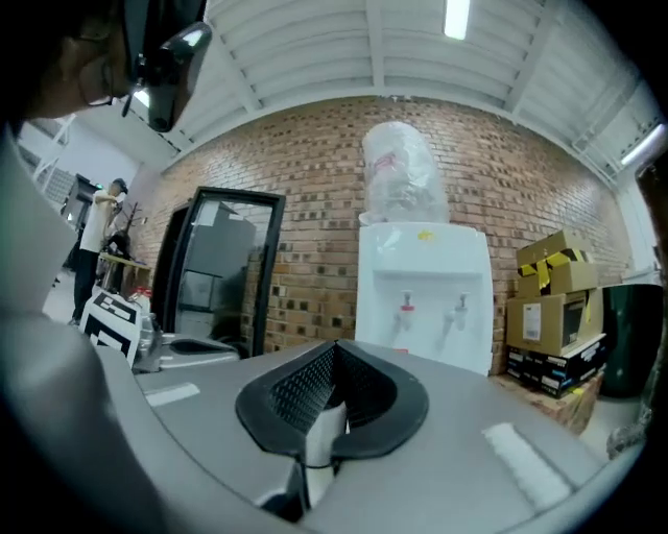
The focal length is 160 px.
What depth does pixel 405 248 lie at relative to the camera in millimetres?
297

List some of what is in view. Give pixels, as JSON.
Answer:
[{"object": "dark glass-fronted cabinet", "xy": [225, 271]}, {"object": "water bottle", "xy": [397, 172]}]

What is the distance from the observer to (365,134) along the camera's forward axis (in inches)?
36.07

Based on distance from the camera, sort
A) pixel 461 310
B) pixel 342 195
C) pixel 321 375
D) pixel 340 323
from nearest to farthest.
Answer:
pixel 321 375, pixel 461 310, pixel 340 323, pixel 342 195

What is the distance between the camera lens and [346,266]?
2.445ft

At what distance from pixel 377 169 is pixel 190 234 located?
700 millimetres

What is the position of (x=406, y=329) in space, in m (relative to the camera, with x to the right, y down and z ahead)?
(0.127, 0.117, 0.256)

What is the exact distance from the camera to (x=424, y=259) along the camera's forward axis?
0.936 feet

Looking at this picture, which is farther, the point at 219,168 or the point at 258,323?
the point at 219,168

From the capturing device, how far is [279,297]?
30.60 inches

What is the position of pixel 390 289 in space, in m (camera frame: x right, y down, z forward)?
(0.113, 0.052, 0.308)

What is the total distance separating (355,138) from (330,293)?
1.05 metres

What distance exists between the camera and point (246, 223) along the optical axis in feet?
1.77

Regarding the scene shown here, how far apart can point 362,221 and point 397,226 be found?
0.12 metres

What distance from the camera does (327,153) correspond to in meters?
0.93

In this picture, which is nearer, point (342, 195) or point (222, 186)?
point (342, 195)

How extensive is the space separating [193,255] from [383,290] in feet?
2.13

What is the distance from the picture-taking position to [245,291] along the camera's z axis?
49.4 cm
